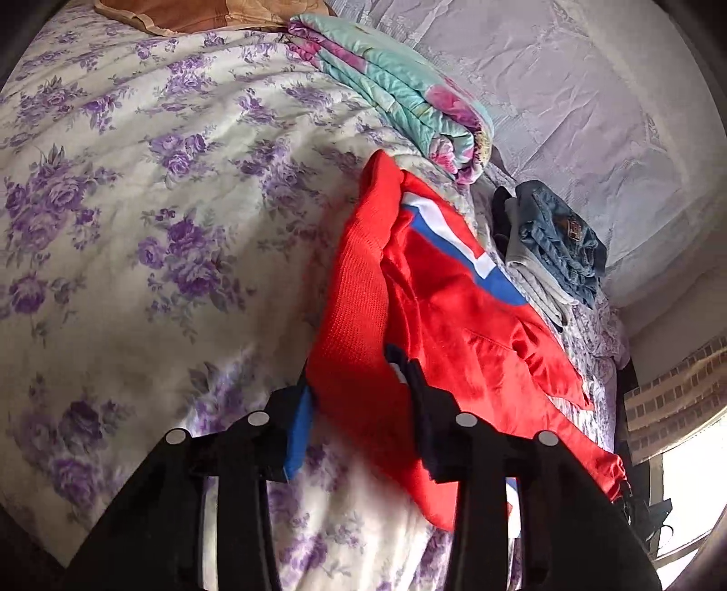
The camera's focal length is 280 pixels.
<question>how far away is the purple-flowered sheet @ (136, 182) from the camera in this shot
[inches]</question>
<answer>Roughly 4.0 inches.</answer>
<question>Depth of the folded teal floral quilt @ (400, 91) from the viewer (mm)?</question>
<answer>It's about 346 millimeters away.</answer>
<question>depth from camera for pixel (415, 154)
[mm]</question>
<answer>About 363 millimeters from the camera.</answer>
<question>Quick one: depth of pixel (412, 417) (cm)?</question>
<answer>Maybe 9.3 centimeters.</answer>
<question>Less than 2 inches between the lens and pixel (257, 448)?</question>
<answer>No</answer>
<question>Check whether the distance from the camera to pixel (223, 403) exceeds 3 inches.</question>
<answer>Yes</answer>
